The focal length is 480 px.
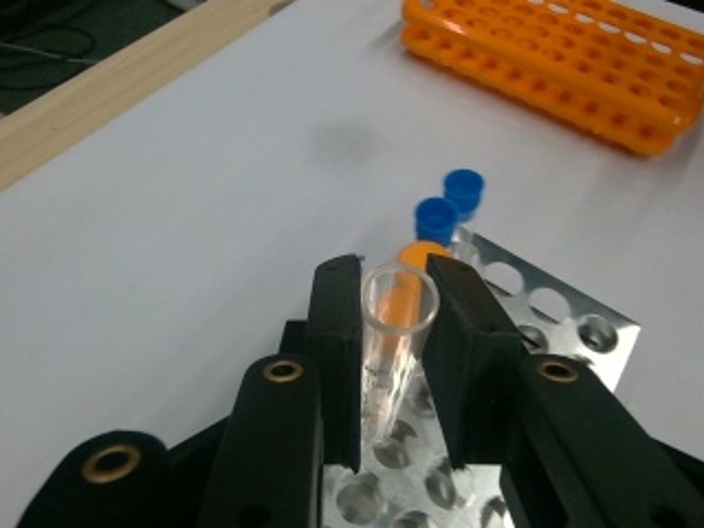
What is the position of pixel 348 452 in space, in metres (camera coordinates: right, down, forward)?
(-0.001, 0.031, 0.079)

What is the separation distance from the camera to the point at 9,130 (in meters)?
0.394

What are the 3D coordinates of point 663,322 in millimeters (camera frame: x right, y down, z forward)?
(198, 37, 303)

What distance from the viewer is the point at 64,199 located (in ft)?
1.085

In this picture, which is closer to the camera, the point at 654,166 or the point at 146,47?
the point at 654,166

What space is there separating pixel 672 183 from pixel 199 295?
359 mm

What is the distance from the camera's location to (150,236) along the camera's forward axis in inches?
12.50

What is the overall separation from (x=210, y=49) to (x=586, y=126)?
349 mm

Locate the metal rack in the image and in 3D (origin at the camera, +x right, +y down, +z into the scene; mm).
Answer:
[586,331], at (107, 31, 218)

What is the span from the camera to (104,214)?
0.326m

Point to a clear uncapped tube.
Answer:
(394, 331)

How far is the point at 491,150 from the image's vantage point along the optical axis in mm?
377

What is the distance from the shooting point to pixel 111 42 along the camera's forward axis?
1509mm

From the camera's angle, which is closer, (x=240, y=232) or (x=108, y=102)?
(x=240, y=232)

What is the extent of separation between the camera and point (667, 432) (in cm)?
26.6

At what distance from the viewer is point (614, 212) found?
0.350 m

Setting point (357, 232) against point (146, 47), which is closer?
point (357, 232)

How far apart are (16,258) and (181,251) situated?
0.105 meters

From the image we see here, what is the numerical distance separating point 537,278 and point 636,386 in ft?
0.377
